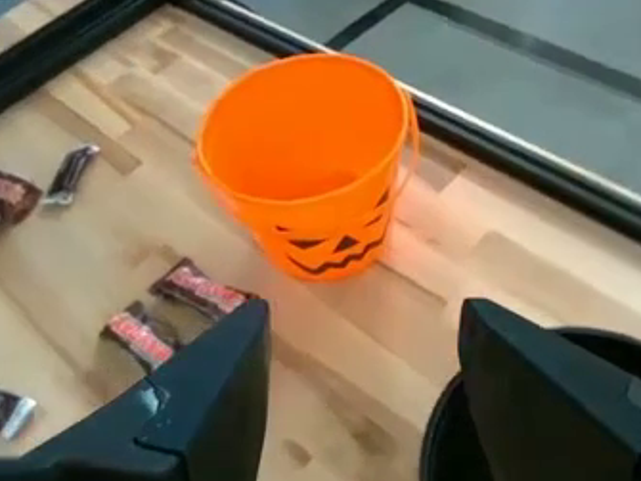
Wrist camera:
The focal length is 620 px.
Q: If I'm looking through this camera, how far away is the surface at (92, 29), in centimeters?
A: 72.5
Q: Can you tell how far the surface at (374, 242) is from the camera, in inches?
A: 18.3
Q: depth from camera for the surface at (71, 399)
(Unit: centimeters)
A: 45.9
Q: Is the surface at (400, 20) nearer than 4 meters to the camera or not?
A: yes
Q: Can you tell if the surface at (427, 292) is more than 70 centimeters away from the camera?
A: no
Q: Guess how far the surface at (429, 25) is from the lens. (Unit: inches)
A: 80.0
